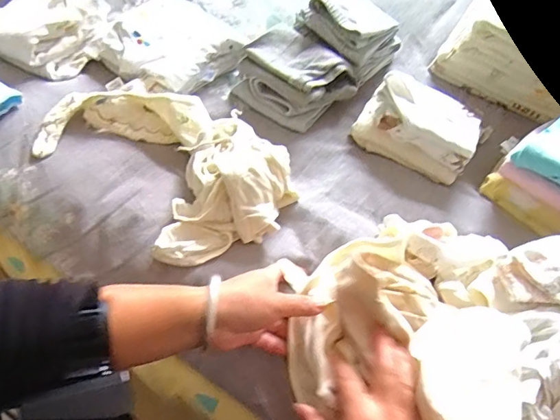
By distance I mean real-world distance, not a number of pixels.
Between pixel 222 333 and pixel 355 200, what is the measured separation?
0.26 metres

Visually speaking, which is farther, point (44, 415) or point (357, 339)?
point (357, 339)

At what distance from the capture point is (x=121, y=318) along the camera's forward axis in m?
0.33

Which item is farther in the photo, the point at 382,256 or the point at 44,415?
the point at 382,256

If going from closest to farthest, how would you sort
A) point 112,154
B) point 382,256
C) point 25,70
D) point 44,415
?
point 44,415 < point 382,256 < point 112,154 < point 25,70

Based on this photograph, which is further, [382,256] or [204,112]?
[204,112]

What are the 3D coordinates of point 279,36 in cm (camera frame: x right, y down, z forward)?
(0.0, -24.4, 63.0)

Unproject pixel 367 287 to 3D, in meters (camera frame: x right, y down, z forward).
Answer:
(0.078, 0.069, 0.400)

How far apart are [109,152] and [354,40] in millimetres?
365

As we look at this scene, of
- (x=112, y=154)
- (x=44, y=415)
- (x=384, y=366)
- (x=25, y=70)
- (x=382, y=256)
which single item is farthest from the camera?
(x=25, y=70)

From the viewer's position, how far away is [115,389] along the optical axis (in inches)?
11.99

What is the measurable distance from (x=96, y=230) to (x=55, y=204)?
5.3 centimetres

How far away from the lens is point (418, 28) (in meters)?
0.78

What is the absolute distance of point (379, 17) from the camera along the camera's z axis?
663 mm

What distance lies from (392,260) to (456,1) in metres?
0.64

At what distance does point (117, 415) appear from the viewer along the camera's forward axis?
0.30 metres

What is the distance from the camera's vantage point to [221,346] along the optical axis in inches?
14.57

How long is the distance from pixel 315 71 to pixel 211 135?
0.605 ft

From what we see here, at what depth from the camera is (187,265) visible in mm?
456

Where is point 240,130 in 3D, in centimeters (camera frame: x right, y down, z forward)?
(-4.6, -9.3, 52.8)

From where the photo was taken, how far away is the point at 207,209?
18.40 inches

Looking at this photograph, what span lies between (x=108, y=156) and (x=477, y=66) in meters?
0.53

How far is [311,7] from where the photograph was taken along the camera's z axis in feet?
2.13
